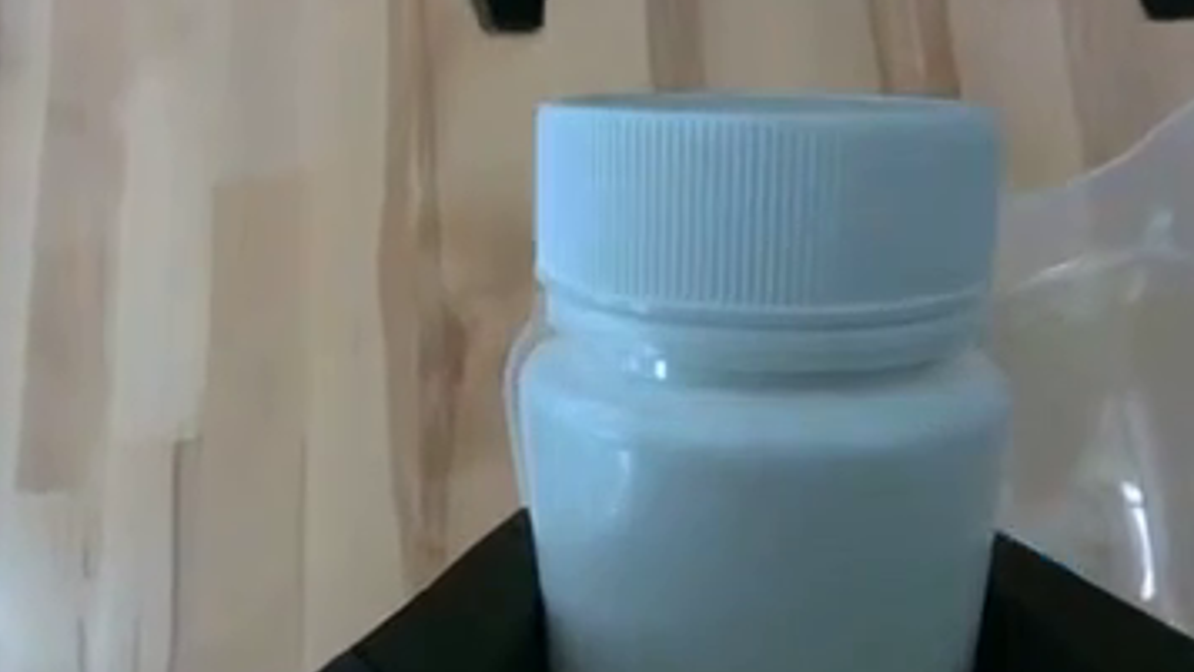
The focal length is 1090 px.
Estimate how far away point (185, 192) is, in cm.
42.3
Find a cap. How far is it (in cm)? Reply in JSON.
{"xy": [767, 195], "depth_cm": 7.1}
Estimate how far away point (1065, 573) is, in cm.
9.0
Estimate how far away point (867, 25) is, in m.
0.350
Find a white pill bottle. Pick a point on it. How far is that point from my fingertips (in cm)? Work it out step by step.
Where the fingertips would meet: pixel (749, 563), depth ≈ 11.0 cm
White pill bottle: pixel (767, 463), depth ≈ 7.2 cm
Forward = object depth - fingertip depth = 7.2 - 11.0 = -3.8 cm
Right of the fingertips ≈ -0.2 cm
Down from the fingertips ≈ -1.3 cm
Total distance = sqrt(forward^2 + right^2 + down^2) = sqrt((-3.8)^2 + (-0.2)^2 + (-1.3)^2) = 4.0 cm
